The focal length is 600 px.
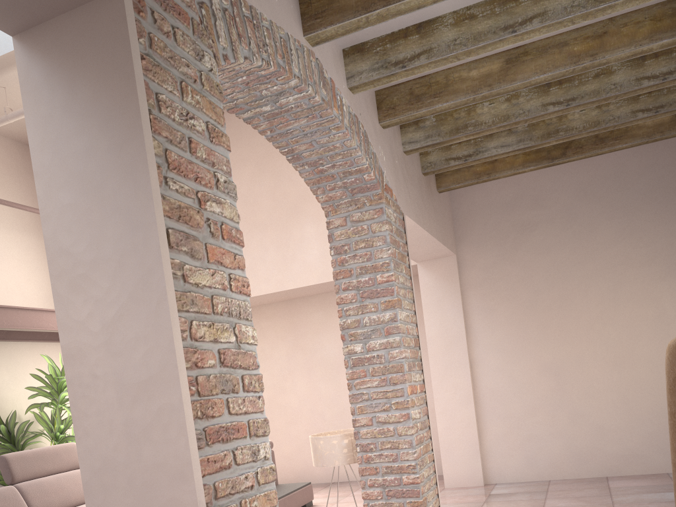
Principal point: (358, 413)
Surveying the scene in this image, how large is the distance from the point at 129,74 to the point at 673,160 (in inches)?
196

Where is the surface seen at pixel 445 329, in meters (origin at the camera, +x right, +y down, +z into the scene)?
(0.85, -0.82, 5.80)

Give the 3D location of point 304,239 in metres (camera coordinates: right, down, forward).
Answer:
(-0.57, -1.83, 6.30)

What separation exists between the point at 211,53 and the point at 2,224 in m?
5.53

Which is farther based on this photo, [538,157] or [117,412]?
[538,157]

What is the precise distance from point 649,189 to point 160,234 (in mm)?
4927

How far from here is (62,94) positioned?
162 centimetres

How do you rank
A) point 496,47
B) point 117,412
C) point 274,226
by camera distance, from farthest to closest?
1. point 274,226
2. point 496,47
3. point 117,412

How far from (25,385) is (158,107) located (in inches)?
216

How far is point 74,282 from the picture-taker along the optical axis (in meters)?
1.66

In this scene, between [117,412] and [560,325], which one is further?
[560,325]

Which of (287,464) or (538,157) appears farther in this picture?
(287,464)

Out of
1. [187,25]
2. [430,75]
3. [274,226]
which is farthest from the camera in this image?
[274,226]

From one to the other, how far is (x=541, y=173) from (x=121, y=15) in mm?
4675

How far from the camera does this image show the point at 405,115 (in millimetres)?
3584

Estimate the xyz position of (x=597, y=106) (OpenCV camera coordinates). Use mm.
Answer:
(1673, -2144, 4181)

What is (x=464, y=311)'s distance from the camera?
5.80 metres

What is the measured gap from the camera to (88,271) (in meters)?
1.64

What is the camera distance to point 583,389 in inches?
216

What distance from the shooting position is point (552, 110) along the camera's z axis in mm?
3794

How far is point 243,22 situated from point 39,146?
93 cm

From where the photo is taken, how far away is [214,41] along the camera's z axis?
192 centimetres

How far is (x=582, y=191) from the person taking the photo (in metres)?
5.34
